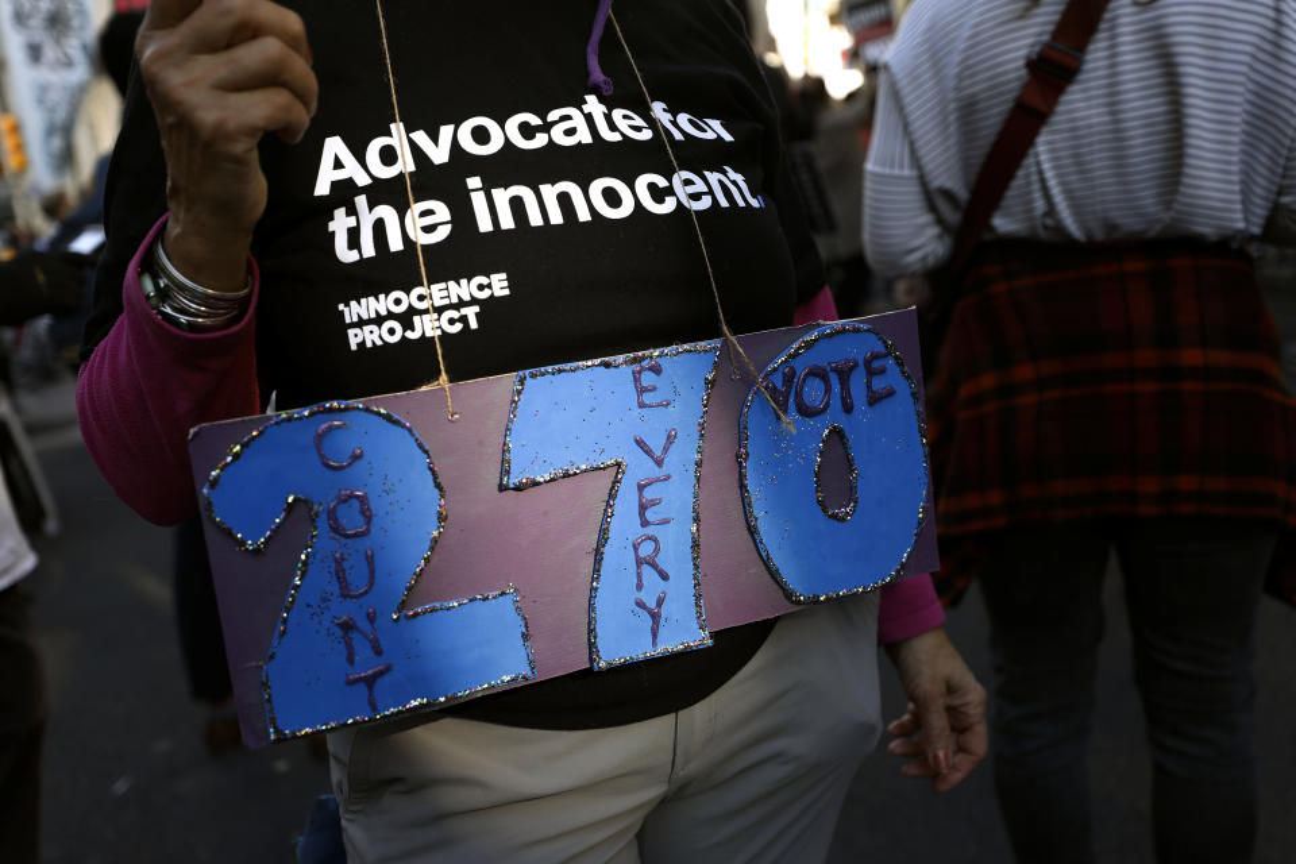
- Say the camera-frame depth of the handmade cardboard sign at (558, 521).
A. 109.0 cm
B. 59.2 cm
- A
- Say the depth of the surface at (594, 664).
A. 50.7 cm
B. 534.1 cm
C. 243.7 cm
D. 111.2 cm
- D
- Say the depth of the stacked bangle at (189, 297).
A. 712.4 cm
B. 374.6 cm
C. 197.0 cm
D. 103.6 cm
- D
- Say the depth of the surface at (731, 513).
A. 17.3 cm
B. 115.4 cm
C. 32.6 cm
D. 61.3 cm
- B
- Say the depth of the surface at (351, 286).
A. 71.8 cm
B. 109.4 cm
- B
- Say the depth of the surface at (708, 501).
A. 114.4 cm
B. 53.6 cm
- A
